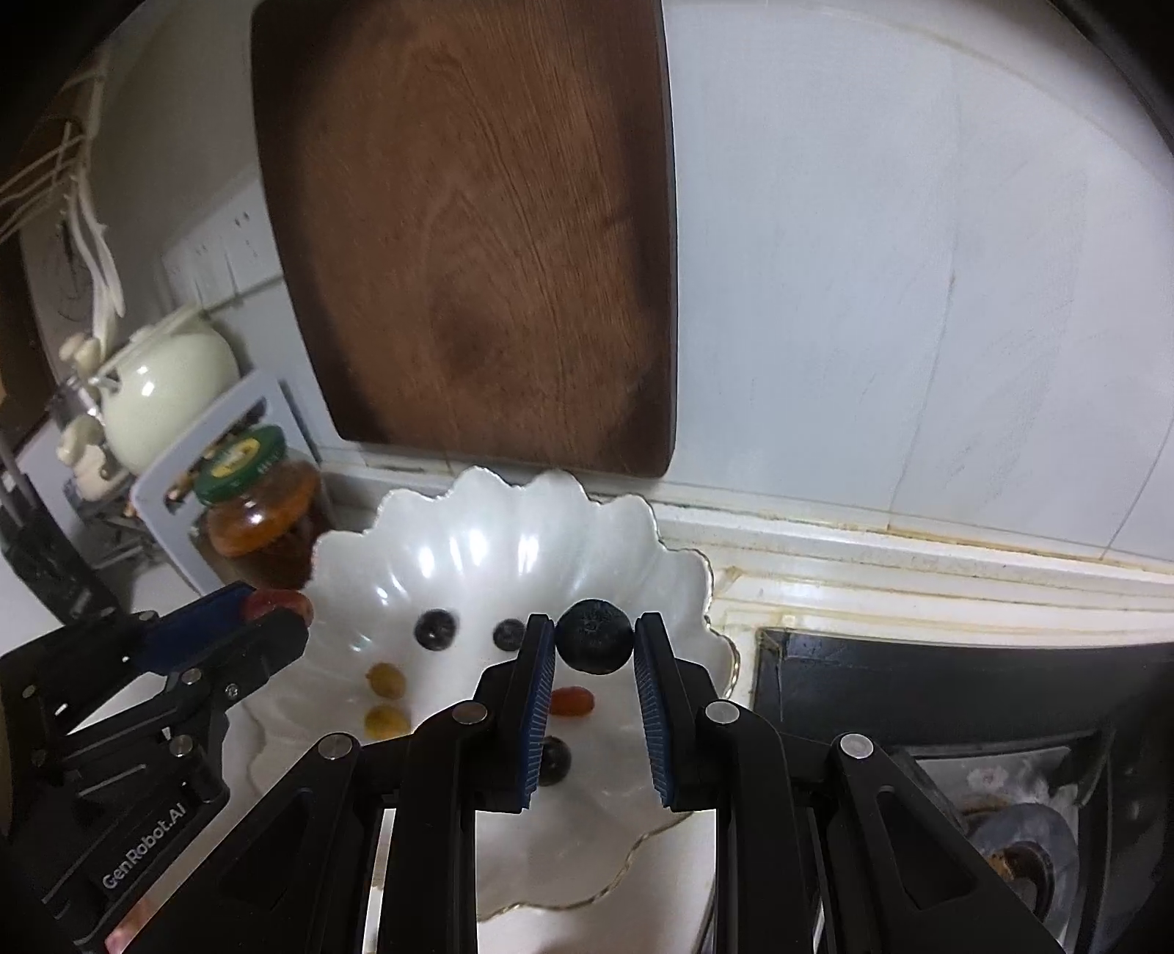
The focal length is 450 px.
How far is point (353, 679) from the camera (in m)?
0.26
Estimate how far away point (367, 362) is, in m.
0.27
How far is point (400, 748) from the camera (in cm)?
7.1
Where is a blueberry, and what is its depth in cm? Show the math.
Location: (596, 635)
Edges: (593, 599), (593, 674)
Apparent size = 674 - 599 = 75 px
True size ~ 2.1 cm
Depth = focal length * true size / apparent size = 450 * 2.1 / 75 = 12.6 cm
